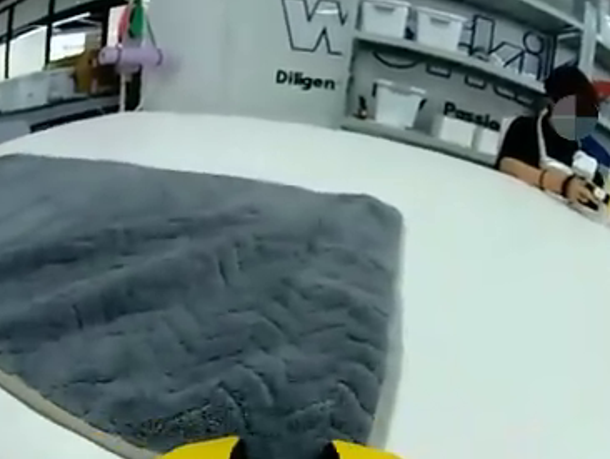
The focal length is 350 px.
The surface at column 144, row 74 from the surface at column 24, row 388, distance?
Roughly 3.019 m

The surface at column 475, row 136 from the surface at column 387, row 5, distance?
Roughly 0.950 m

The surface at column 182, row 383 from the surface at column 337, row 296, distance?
Roughly 0.106 m

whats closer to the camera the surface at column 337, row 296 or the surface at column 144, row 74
The surface at column 337, row 296

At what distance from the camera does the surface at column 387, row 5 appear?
Roughly 1.748 m

